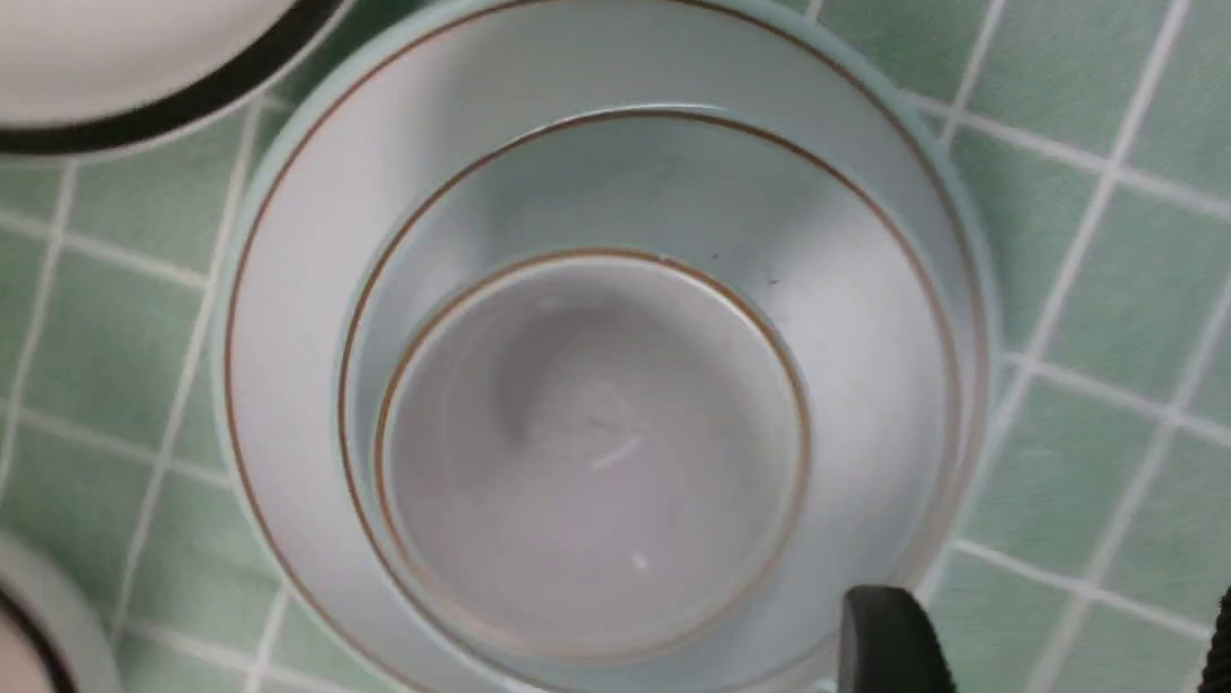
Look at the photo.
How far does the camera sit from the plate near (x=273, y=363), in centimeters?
23.0 centimeters

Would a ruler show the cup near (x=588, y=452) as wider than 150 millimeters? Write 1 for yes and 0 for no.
0

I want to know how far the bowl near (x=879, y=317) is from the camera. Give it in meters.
0.230 meters

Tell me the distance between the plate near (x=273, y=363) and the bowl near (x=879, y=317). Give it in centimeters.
13.7 centimeters

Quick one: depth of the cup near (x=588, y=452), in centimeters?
24.5 centimeters

